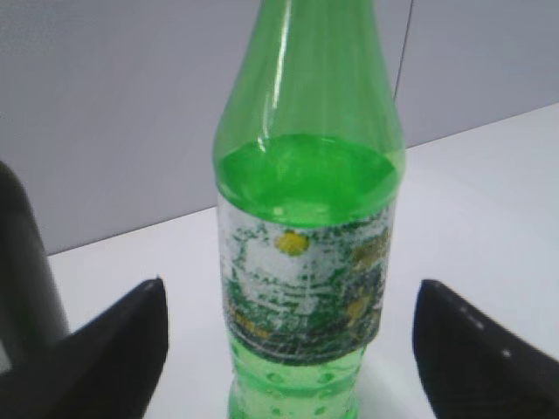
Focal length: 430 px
* **the spot at x=394, y=53 to the spot at x=534, y=249 dist (cm):** 21.7
* **lens-to-spot at x=169, y=157 distance (cm):** 35.6
* **farther item, the spot at x=15, y=27 vs the spot at x=534, y=249:** spot at x=534, y=249
* **camera range to the spot at x=448, y=346 (cm):** 9.8
